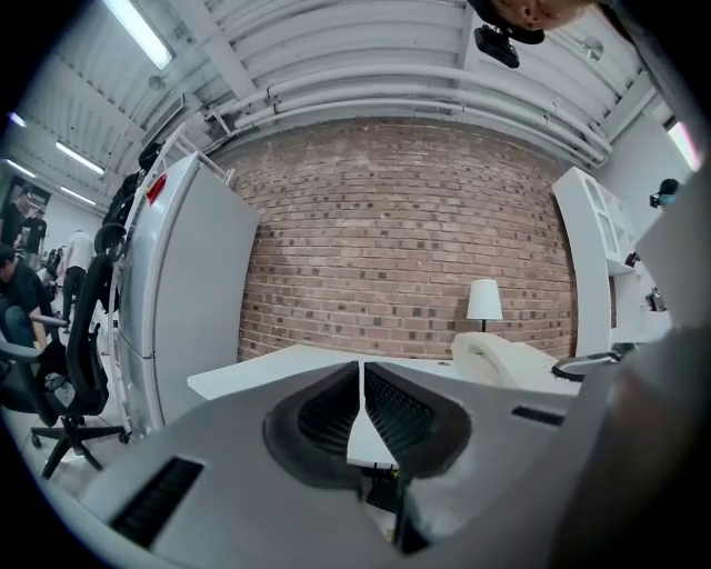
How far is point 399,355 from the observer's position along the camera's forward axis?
0.767 meters

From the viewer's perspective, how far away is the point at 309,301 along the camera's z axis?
0.872 meters

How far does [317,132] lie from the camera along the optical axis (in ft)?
3.616

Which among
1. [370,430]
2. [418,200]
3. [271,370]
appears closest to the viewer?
[370,430]

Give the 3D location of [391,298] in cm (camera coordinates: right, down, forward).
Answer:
(16.6, 7.9, 81.8)

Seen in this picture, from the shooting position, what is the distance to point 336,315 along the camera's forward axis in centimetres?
84.1

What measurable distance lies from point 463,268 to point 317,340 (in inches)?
33.56

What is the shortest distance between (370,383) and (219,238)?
3.032 feet

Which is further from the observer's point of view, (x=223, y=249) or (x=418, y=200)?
(x=418, y=200)

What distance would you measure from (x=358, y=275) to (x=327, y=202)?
497 mm

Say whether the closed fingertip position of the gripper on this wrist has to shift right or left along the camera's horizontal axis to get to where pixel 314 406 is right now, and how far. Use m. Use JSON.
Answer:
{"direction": "left", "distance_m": 0.027}

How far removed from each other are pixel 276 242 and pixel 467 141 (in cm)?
157.5

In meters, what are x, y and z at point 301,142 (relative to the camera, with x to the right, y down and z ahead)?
(-0.463, -1.151, 1.103)

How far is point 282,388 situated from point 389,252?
0.838m

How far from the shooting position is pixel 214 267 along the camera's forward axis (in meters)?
0.652

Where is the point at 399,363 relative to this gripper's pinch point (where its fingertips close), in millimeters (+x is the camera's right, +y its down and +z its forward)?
(170, 298, 560)

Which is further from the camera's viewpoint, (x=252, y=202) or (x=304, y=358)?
(x=252, y=202)

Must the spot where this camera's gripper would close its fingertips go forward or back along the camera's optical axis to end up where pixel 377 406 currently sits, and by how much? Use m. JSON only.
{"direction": "back", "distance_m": 0.022}

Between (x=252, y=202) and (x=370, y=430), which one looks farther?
(x=252, y=202)

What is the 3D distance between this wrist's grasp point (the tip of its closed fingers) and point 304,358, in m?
0.625

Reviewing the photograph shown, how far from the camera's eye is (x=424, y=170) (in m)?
0.910

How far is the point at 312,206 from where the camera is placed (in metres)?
0.969

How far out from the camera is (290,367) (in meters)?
0.521

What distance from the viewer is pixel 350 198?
941 millimetres

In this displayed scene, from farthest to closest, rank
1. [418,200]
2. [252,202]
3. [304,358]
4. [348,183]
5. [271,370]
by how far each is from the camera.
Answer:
[252,202] → [348,183] → [418,200] → [304,358] → [271,370]

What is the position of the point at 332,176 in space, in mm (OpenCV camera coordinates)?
(-166, -702, 989)

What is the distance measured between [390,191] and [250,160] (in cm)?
132.4
